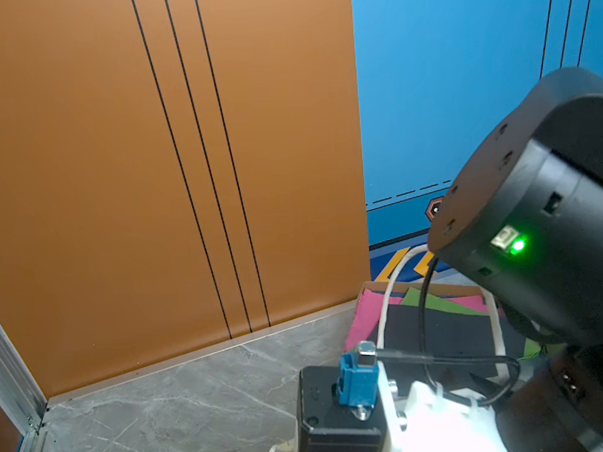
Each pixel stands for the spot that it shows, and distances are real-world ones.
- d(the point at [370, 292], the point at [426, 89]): 12.2 inches.
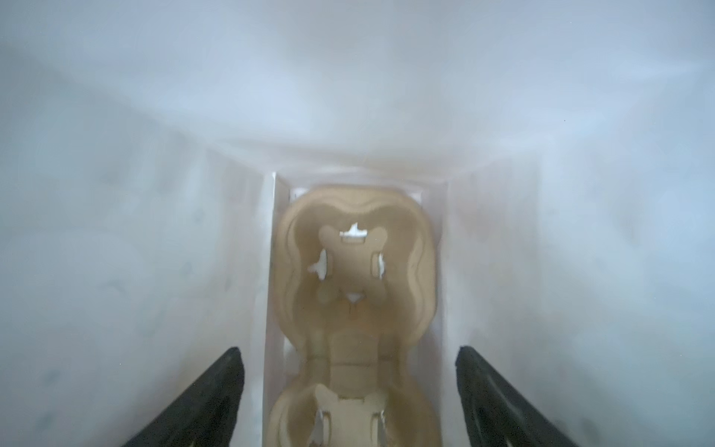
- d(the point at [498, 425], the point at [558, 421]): 2.5 inches.
